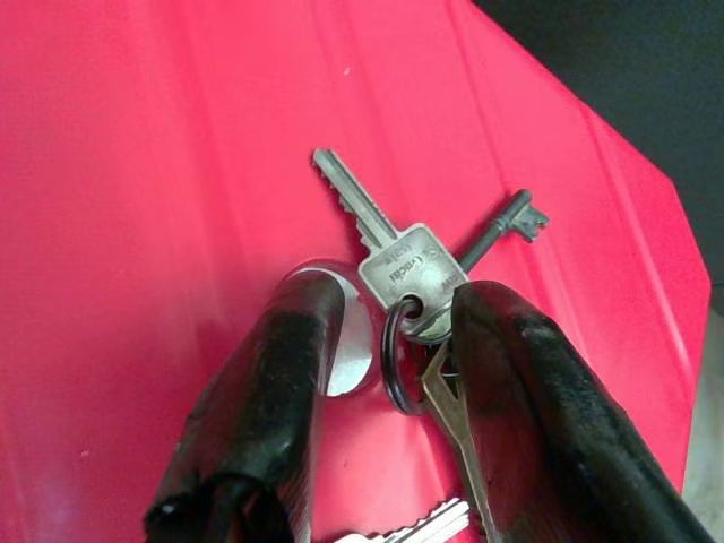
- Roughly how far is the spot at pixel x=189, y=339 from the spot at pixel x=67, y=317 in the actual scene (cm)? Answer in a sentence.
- The distance from the spot at pixel x=189, y=339 to the spot at pixel x=67, y=317 is 2.4 centimetres.
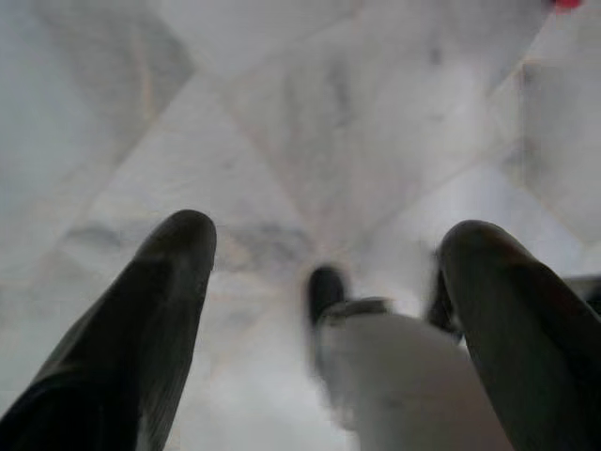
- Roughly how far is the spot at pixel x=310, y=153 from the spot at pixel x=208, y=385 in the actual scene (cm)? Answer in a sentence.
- The distance from the spot at pixel x=310, y=153 to the spot at pixel x=208, y=385 is 41.2 centimetres.
